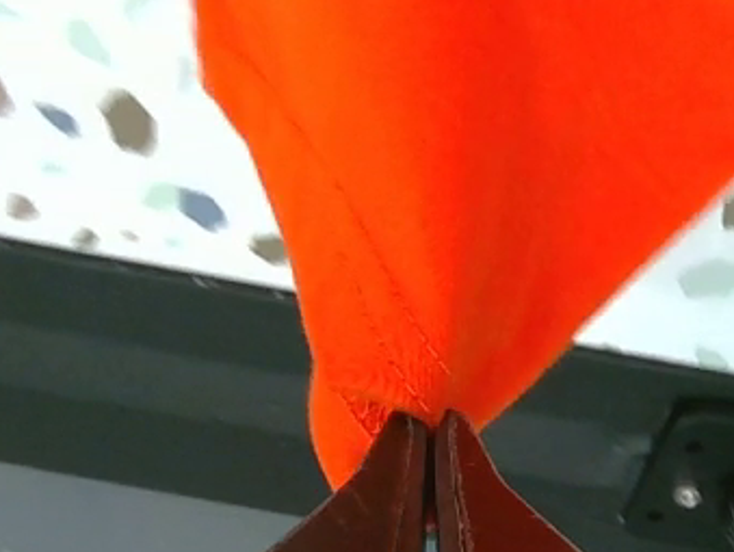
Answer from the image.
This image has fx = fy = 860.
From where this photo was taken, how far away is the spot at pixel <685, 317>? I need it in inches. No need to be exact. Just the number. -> 10
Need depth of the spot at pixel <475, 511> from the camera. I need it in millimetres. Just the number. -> 94
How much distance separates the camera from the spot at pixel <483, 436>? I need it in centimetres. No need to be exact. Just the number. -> 30
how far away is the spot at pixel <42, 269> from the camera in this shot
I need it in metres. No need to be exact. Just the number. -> 0.29
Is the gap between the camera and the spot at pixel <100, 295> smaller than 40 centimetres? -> yes
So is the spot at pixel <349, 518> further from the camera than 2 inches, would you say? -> yes
